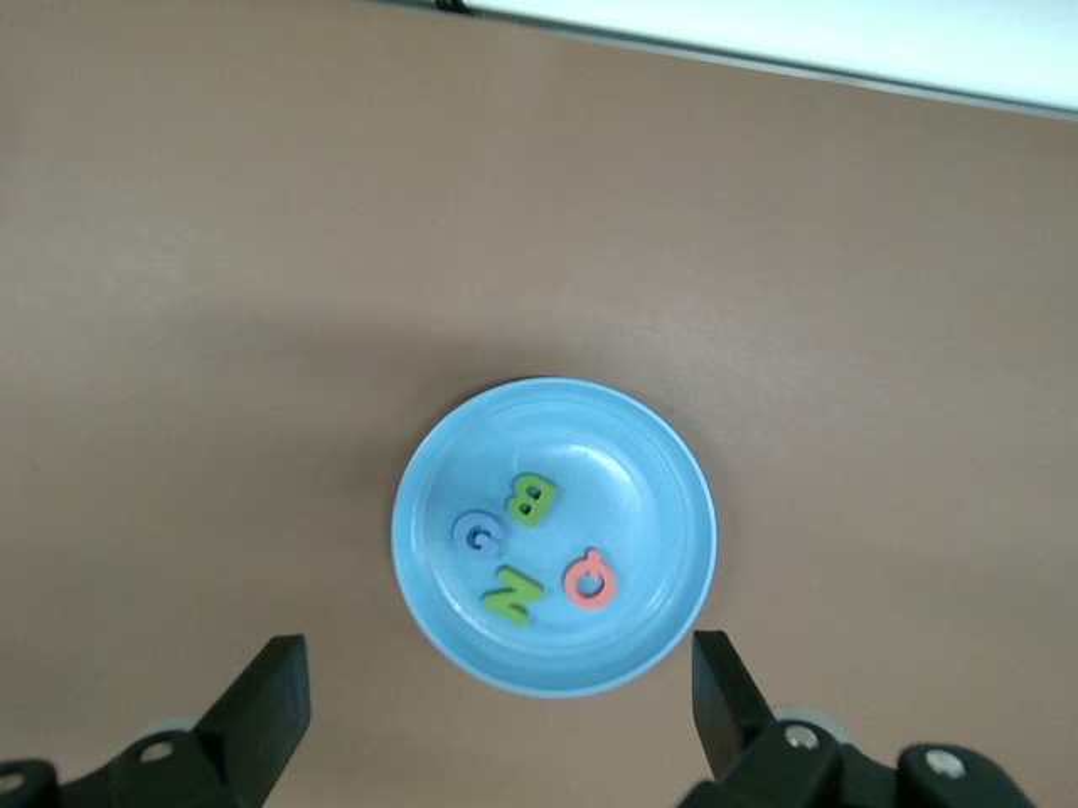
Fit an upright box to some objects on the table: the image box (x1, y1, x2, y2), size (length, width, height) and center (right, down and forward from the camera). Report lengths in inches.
blue plate: [392, 379, 718, 697], [7.6, 7.6, 0.8], [0.3, 3.3, 16.1] in

